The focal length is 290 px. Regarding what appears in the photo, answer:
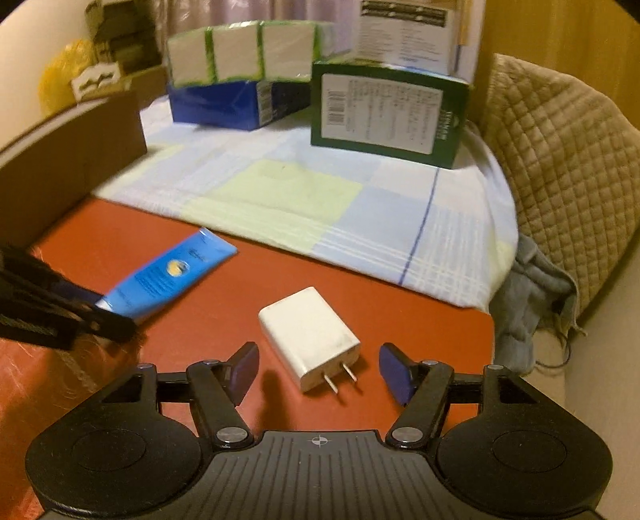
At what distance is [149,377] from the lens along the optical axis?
0.075 metres

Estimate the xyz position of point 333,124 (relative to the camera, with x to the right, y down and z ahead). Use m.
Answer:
(0.018, -0.202, 0.364)

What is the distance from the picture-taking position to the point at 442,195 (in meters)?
0.315

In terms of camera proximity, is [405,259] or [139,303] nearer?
[139,303]

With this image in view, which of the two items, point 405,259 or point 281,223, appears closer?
point 405,259

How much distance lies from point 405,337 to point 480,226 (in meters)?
0.169

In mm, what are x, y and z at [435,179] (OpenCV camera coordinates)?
(143, -119, 340)

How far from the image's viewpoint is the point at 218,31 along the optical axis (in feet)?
1.024

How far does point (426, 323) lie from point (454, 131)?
268 mm

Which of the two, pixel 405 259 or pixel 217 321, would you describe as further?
pixel 405 259

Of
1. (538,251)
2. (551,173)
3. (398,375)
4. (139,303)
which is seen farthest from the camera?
(538,251)

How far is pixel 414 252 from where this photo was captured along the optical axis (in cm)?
24.6

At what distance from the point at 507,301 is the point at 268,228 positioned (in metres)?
0.475

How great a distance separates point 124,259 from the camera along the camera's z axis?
23.9 centimetres

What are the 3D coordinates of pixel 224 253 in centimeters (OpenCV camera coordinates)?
(-8.2, -1.8, 24.4)

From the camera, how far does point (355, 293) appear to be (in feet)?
0.718

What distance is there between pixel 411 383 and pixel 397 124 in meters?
0.345

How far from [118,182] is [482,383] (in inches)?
18.13

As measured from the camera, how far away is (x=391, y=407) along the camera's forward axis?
160 millimetres

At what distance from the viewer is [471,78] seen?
411 millimetres

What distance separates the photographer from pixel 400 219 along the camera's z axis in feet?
0.915

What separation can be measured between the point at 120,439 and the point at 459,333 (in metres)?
0.206

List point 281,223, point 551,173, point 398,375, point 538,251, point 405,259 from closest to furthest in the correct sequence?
1. point 398,375
2. point 405,259
3. point 281,223
4. point 551,173
5. point 538,251
